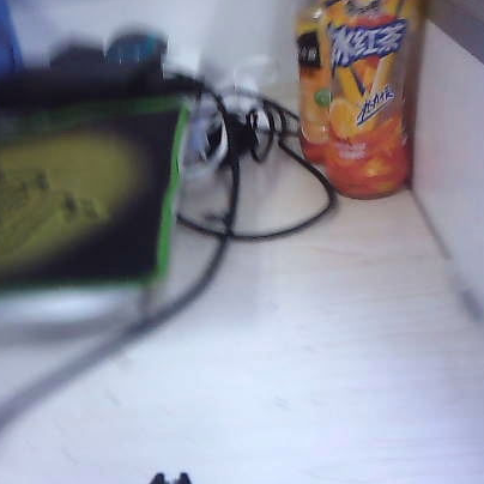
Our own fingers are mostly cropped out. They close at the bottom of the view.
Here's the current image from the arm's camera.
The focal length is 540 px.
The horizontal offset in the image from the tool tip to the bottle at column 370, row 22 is 0.100 meters right.
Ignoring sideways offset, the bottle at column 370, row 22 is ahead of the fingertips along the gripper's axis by 0.330 meters.
